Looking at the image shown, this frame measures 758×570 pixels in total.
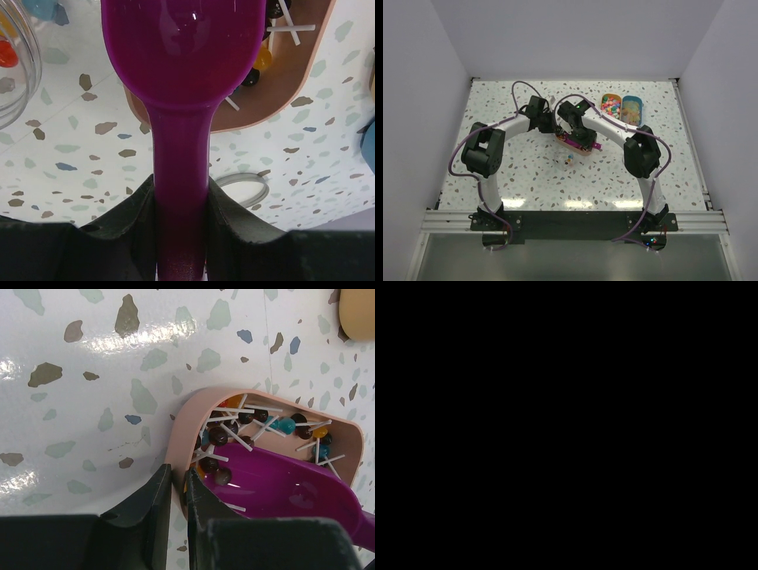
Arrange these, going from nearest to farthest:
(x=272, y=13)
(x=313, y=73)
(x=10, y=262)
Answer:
(x=10, y=262) < (x=272, y=13) < (x=313, y=73)

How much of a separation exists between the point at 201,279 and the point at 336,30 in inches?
7.07

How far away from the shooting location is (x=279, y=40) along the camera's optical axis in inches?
6.07

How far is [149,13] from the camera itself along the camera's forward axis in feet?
0.285

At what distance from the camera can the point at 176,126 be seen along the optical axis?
0.092 m

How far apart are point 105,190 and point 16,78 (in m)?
0.153

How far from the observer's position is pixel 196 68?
8.9 centimetres

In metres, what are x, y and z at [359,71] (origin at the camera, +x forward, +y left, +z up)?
(0.211, -0.140, 0.056)

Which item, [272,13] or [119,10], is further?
[272,13]

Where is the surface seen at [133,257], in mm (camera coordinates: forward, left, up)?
(63, 13, -29)

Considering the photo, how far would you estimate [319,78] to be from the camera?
0.209 metres

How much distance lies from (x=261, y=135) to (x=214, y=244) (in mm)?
189

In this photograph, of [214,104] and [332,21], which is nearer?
[214,104]

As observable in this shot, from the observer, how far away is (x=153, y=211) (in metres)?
0.098

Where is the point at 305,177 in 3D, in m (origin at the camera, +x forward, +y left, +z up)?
(0.341, -0.156, -0.049)

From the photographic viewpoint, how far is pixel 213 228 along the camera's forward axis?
0.084 m

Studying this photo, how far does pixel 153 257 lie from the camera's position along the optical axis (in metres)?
0.100

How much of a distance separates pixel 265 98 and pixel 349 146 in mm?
193

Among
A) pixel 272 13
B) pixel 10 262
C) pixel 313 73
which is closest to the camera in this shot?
pixel 10 262

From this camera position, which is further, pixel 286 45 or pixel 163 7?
pixel 286 45

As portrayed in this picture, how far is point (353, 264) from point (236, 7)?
0.262ft

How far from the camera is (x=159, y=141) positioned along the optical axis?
95mm
